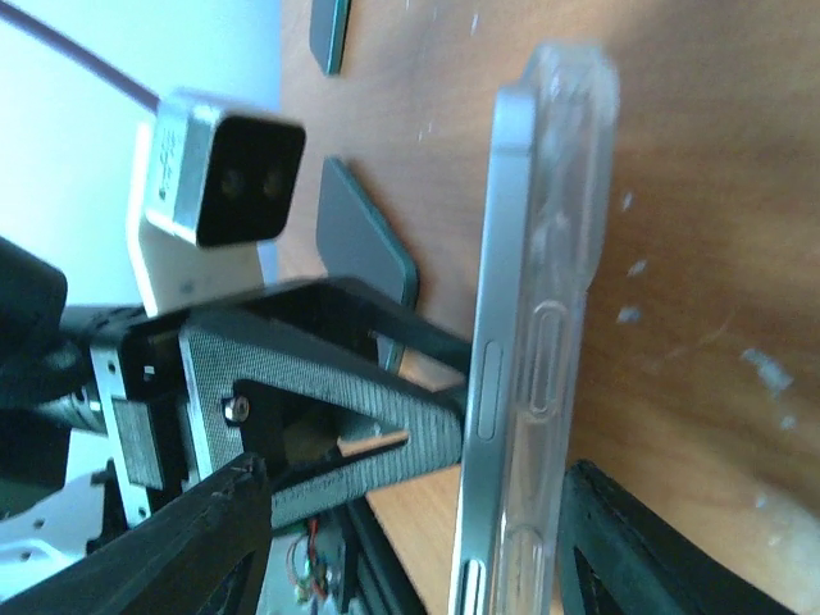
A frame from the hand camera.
Along where the gripper points, the separation between its tips and the case seen at [564, 255] is 12mm.
To line the gripper up with the case seen at [564, 255], it should move 25mm to the right and 40mm up.
